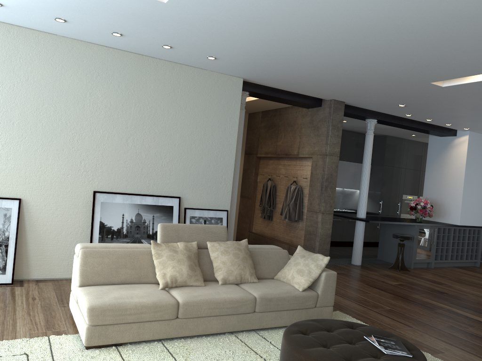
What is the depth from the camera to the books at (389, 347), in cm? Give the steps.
Edges: (372, 335), (412, 356)
Actual size parallel to the image plane ≈ 33.4 cm
Size in pixels = √((412 - 372)² + (356 - 335)²) = 45 px
Focal length ≈ 420 px
Distance = focal length × actual size / size in pixels = 420 × 33.4 / 45 = 311.7 cm
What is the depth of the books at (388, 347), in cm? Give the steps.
Edges: (363, 336), (412, 356)
Actual size parallel to the image plane ≈ 39.0 cm
Size in pixels = √((412 - 363)² + (356 - 336)²) = 53 px
Distance = focal length × actual size / size in pixels = 420 × 39.0 / 53 = 309.1 cm
